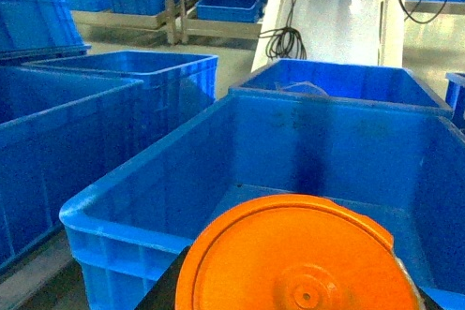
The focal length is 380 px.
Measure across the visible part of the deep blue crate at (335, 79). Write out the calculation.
Physical size ≈ 36.6 cm
Endpoints: (259, 69), (437, 94)
Size in pixels = √((437 - 259)² + (94 - 69)²) = 180 px
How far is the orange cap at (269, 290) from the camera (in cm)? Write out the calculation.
Physical size ≈ 4.1 cm
Endpoints: (177, 290), (413, 290)
Size in pixels = 413 - 177 = 236 px
Depth = focal length · physical size / size in pixels = 380 · 4.1 / 236 = 6.6 cm
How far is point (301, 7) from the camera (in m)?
1.224
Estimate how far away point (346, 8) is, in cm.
119.2
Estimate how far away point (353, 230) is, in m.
0.071
